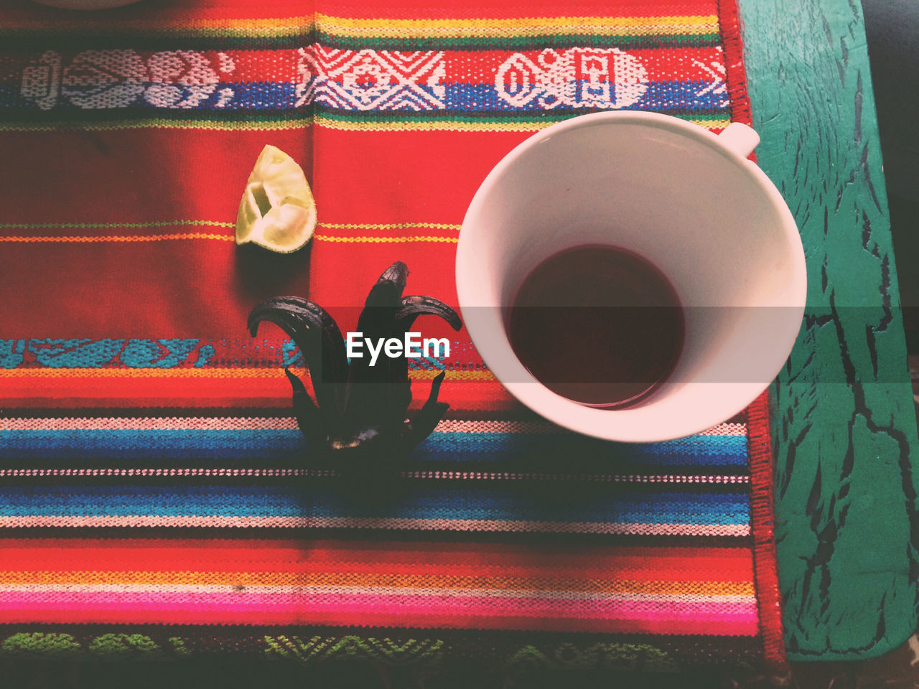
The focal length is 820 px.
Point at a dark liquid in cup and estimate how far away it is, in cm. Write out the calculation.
Position in the image: (597, 326)
Endpoints: (512, 302), (682, 348)
Span in the image = √((682 − 512)² + (348 − 302)²) = 176 px
Physical span ≈ 5.5 cm
Distance from the camera = focal length × physical span / span in the image = 820 × 5.5 / 176 = 25.6 cm
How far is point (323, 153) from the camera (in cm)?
30.7
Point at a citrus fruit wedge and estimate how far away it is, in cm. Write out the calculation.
Position in the image: (276, 205)
Endpoints: (276, 148), (276, 251)
Span in the image = 251 − 148 = 103 px
Physical span ≈ 3.7 cm
Distance from the camera = focal length × physical span / span in the image = 820 × 3.7 / 103 = 29.5 cm
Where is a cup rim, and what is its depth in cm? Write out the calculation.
Position in the image: (620, 417)
Endpoints: (554, 423), (711, 133)
Span in the image = √((711 − 554)² + (423 − 133)²) = 330 px
Physical span ≈ 8.2 cm
Distance from the camera = focal length × physical span / span in the image = 820 × 8.2 / 330 = 20.4 cm
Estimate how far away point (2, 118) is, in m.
0.311
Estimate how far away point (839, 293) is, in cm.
30.5
